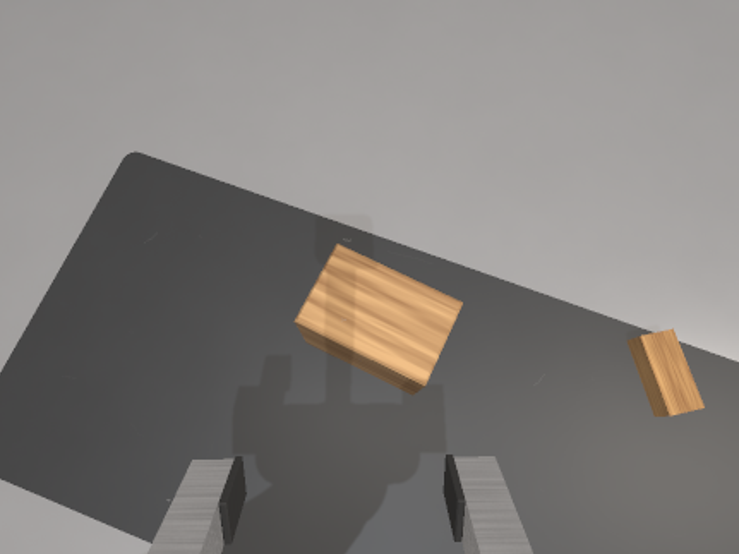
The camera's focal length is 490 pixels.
Now determine: the block at pixel (378, 319) or point (234, 90), which is farther from the camera? Tell me briefly.
Answer: Comparing point (234, 90) and the block at pixel (378, 319), the more distant object is point (234, 90).
What's the depth of point (342, 307) in this frame? A rough figure will do. Tell me briefly.
Answer: The depth of point (342, 307) is 0.27 m.
whats closer to the camera point (652, 325) or point (482, 2)
Tell me briefly.
Answer: Of point (652, 325) and point (482, 2), the lower depth value goes to point (652, 325).
depth check: point (705, 415) vs point (463, 103), which is farther
Tell me briefly.
Answer: Of the pair point (705, 415) and point (463, 103), the one farther out is point (463, 103).
distance from camera to point (398, 191)? A rough figure will do. Tell me briefly.
Answer: Seen from the camera, point (398, 191) lies at a depth of 0.37 m.
Find the real distance, not the image one, between point (482, 2) and the block at pixel (378, 319). A rough figure will do. Tell me briefly.
Answer: Measured in 3D, the distance from point (482, 2) to the block at pixel (378, 319) is 0.32 m.
